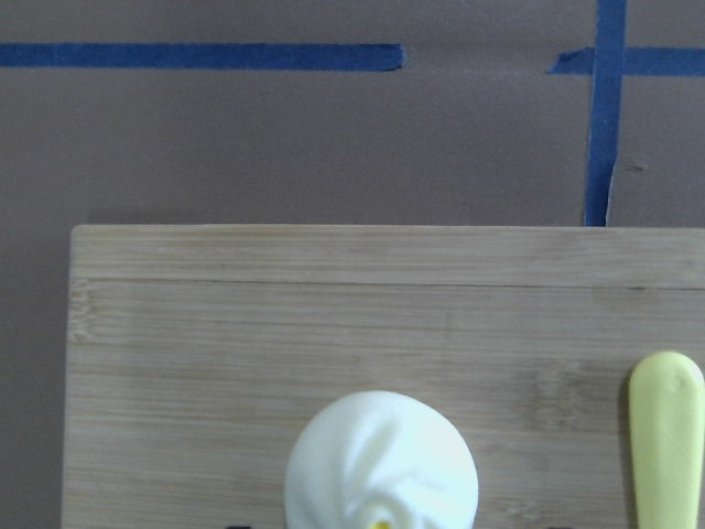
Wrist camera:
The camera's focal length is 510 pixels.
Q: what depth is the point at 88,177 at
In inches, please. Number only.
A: 7.8
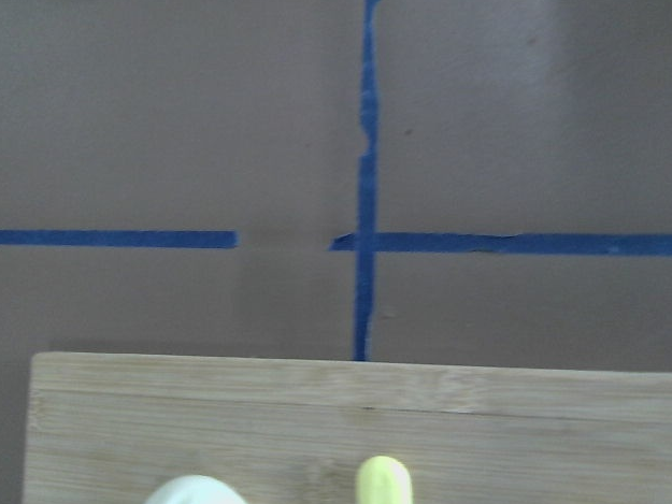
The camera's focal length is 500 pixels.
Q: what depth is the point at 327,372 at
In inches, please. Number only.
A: 9.2
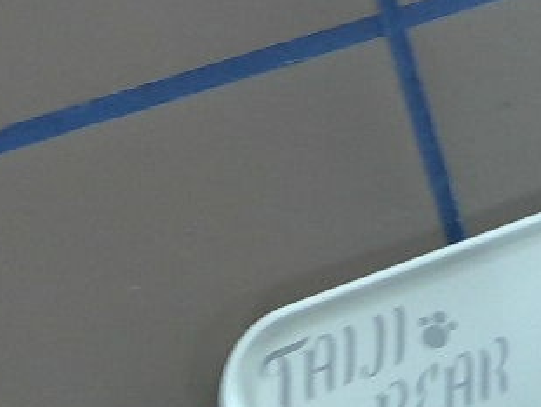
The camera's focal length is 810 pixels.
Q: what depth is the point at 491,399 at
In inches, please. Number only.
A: 12.8
